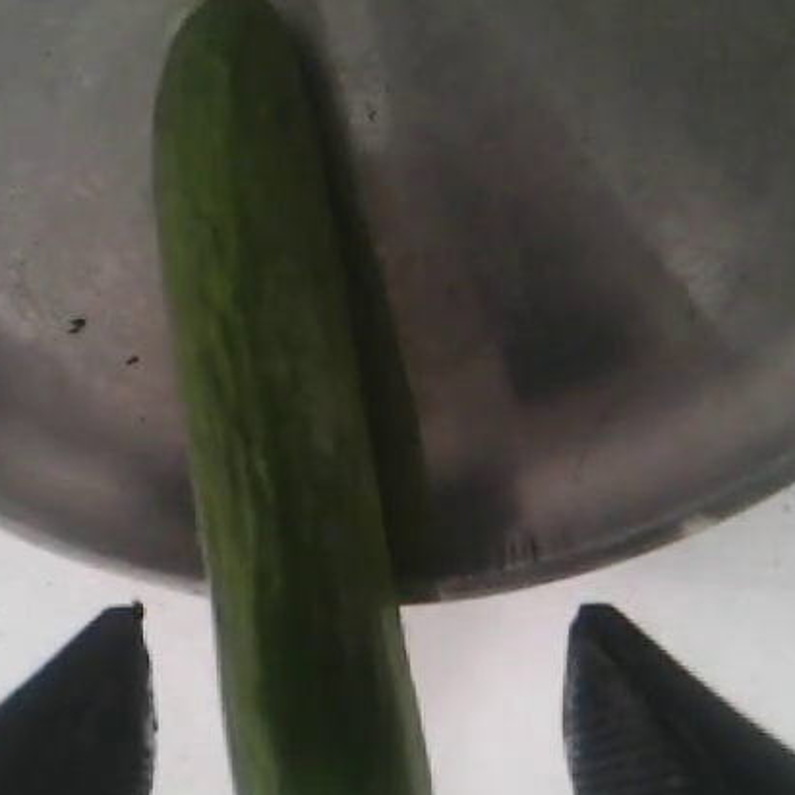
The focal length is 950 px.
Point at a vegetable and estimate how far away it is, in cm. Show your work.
Position in the image: (293, 486)
Opposite edges: (192, 481), (372, 451)
Size in pixels = √((372 - 192)² + (481 - 451)²) = 182 px
Real size ≈ 3.1 cm
Depth = focal length · real size / size in pixels = 950 · 3.1 / 182 = 16.2 cm
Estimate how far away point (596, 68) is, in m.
0.17
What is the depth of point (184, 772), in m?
0.20
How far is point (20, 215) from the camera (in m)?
0.19
